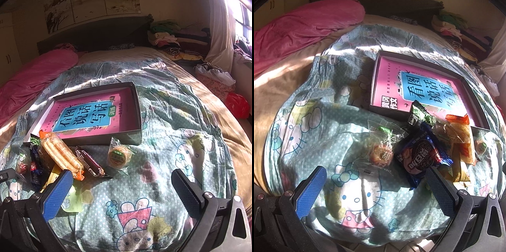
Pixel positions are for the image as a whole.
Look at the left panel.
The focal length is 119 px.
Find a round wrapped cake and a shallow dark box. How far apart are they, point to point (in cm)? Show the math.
Round wrapped cake: at (118, 156), depth ≈ 19.2 cm
Shallow dark box: at (135, 135), depth ≈ 21.3 cm
Gap across the image ≈ 4.5 cm
Depth gap = 21.3 − 19.2 = 2.1 cm
Straight-line distance = √(gap across the image² + depth gap²) = √(4.5² + 2.1²) = 5.0 cm
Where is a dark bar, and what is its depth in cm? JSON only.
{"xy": [89, 162], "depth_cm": 18.7}
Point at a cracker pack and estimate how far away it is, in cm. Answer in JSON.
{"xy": [60, 153], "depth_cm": 16.8}
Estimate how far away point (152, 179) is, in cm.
17.4
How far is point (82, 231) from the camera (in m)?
0.137
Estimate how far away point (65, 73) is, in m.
0.612
